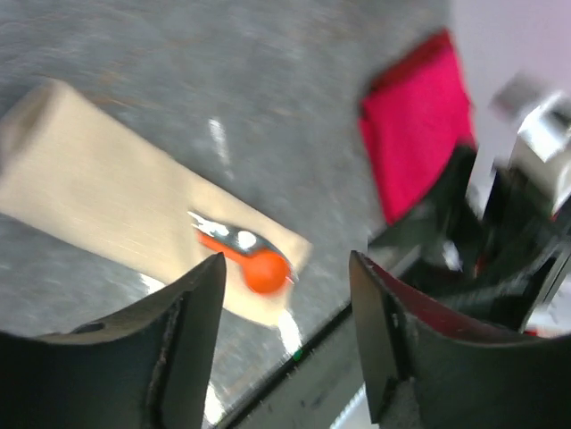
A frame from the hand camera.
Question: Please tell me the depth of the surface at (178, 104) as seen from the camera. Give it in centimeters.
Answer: Around 28.6 cm.

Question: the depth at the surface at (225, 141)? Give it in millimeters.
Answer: I'd estimate 319 mm.

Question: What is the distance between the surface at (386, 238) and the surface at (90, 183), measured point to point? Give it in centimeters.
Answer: roughly 23.6 cm

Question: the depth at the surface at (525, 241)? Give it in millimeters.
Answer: Somewhere near 223 mm.

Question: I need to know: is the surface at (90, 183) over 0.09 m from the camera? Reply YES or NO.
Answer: YES

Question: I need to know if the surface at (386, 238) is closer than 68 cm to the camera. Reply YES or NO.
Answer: YES

